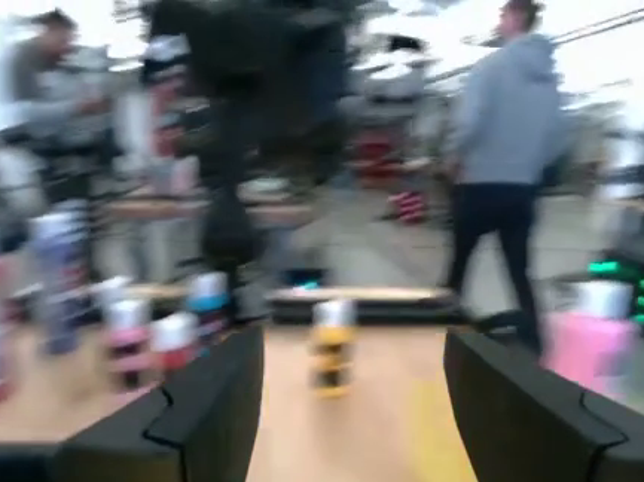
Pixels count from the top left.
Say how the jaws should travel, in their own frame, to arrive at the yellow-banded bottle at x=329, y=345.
Right: 0.1 inches, down: 7.7 inches and forward: 13.2 inches
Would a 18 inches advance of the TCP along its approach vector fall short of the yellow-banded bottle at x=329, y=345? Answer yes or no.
No
